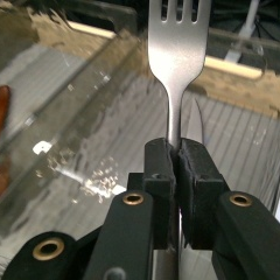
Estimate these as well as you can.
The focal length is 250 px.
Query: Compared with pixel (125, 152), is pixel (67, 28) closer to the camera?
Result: no
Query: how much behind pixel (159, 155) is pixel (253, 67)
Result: 16.2 cm
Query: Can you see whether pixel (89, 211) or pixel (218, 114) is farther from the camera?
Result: pixel (218, 114)
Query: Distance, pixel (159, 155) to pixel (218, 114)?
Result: 21.1 cm
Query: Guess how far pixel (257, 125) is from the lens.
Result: 26.8 cm
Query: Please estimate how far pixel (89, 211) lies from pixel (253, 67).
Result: 21.3 cm
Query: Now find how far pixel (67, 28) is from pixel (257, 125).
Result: 27.9 cm
